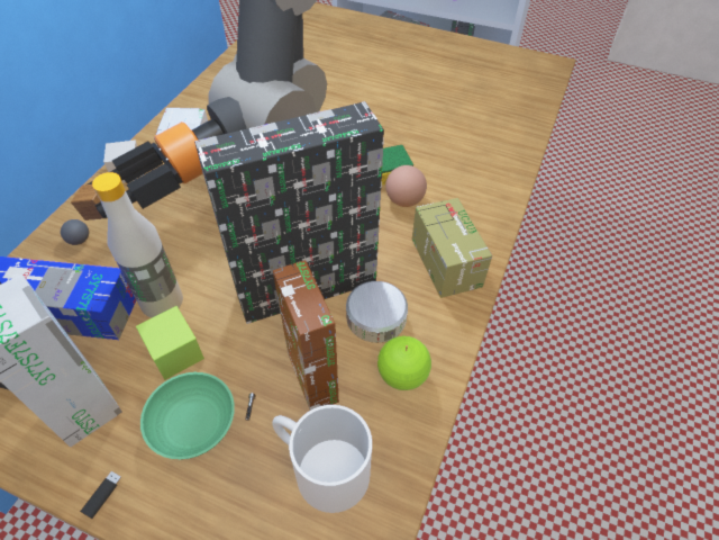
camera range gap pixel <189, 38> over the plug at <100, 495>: 787 mm
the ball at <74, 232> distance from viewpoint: 846 mm
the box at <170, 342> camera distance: 705 mm
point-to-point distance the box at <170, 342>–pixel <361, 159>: 330 mm
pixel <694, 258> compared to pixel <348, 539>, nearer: Pixel <348, 539>
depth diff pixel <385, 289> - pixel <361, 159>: 148 mm
